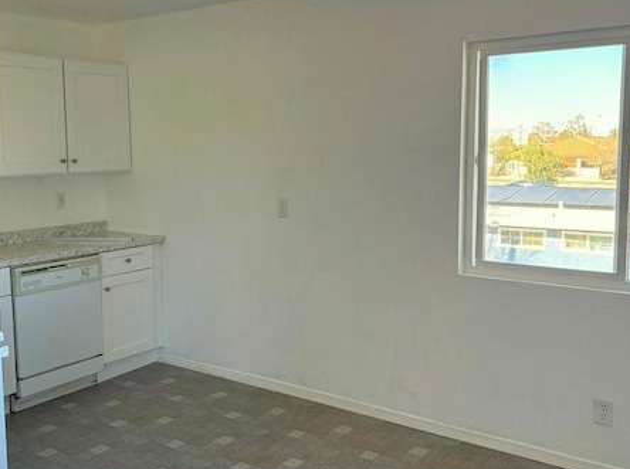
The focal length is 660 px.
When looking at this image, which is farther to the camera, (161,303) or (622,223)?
(161,303)

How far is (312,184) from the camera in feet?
12.4

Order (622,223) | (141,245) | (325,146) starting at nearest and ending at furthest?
(622,223), (325,146), (141,245)

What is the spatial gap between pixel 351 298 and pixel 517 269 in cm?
92

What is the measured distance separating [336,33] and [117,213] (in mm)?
2184

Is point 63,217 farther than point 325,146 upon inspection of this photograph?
Yes

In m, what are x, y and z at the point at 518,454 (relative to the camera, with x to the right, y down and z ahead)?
(0.98, 1.07, 3.31)

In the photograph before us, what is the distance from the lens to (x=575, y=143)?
3.10 m

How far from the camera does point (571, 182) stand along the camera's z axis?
10.3 ft

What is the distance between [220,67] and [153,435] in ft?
7.22

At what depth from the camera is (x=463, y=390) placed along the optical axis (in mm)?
3448

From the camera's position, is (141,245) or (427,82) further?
(141,245)

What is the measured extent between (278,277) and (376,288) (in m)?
0.66

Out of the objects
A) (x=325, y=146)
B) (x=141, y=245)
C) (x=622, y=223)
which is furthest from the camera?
(x=141, y=245)

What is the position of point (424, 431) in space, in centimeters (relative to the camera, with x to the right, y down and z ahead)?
(58, 104, 357)

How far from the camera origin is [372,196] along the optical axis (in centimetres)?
358

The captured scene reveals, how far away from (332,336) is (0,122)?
7.63 ft

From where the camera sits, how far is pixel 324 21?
143 inches

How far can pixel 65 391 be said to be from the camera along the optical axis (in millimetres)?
4064

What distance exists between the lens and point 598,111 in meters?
3.03

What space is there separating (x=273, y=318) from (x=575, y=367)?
1.73m

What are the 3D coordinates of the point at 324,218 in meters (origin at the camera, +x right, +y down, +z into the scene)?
(0.05, -0.09, 3.77)

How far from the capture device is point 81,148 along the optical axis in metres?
4.30
